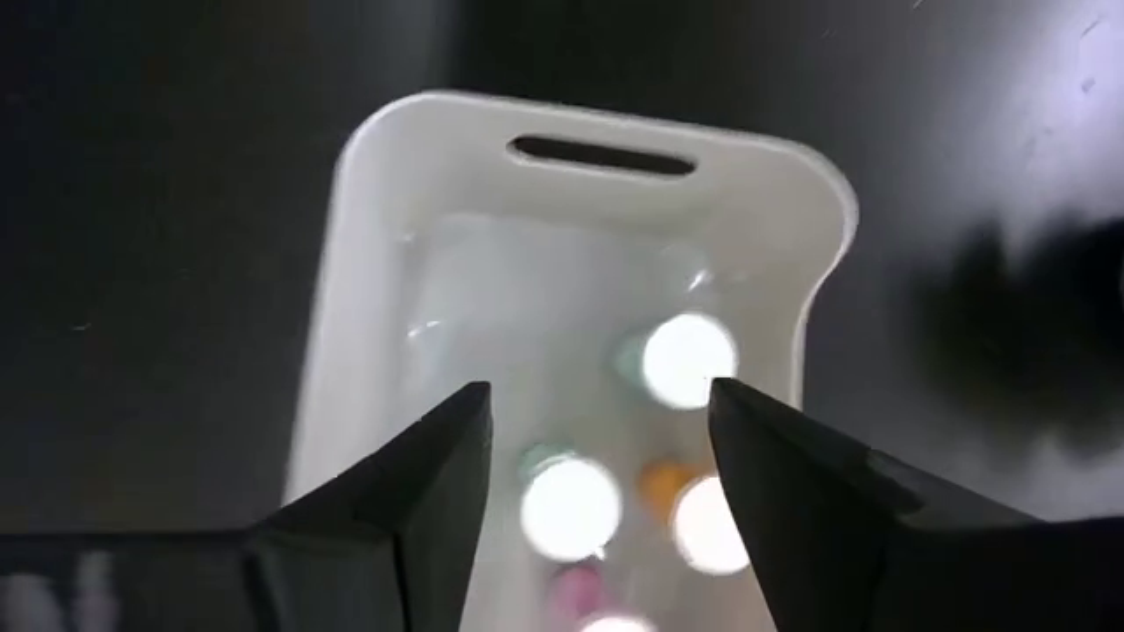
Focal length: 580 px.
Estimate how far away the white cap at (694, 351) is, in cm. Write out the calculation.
Actual size ~ 2.8 cm
Opposite edges: (654, 397), (719, 324)
Size in pixels = sqrt((719 - 654)**2 + (397 - 324)**2) = 98 px
Depth = focal length * actual size / size in pixels = 580 * 2.8 / 98 = 16.6 cm
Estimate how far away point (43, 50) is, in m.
0.211
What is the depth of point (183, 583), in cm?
3.6
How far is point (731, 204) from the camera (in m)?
0.185
